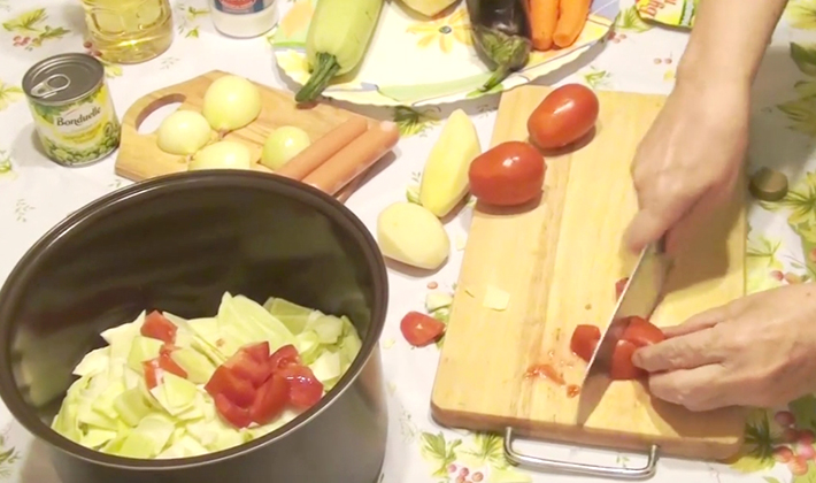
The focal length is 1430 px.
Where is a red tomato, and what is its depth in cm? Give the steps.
Pixel: (507, 174)
Edges: (470, 184), (546, 165)
Size in the image = √((546 - 470)² + (184 - 165)²) = 78 px
Physical size ≈ 5.7 cm
Distance from the camera = focal length · physical size / size in the image = 1430 · 5.7 / 78 = 104.5 cm
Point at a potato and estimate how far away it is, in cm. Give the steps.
Pixel: (449, 165)
Edges: (433, 213), (466, 114)
Size in the image = √((466 - 433)² + (213 - 114)²) = 104 px
Physical size ≈ 7.8 cm
Distance from the camera = focal length · physical size / size in the image = 1430 · 7.8 / 104 = 107.2 cm
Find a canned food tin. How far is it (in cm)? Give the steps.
Pixel: (72, 108)
Edges: (53, 56), (91, 162)
Size in the image = √((91 - 53)² + (162 - 56)²) = 113 px
Physical size ≈ 8.7 cm
Distance from the camera = focal length · physical size / size in the image = 1430 · 8.7 / 113 = 110.1 cm
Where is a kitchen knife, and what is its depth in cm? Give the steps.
Pixel: (625, 307)
Edges: (579, 424), (664, 240)
Size in the image = √((664 - 579)² + (424 - 240)²) = 203 px
Physical size ≈ 13.5 cm
Distance from the camera = focal length · physical size / size in the image = 1430 · 13.5 / 203 = 95.1 cm
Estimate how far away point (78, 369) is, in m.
0.935
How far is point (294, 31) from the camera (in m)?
1.240
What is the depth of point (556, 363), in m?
0.968
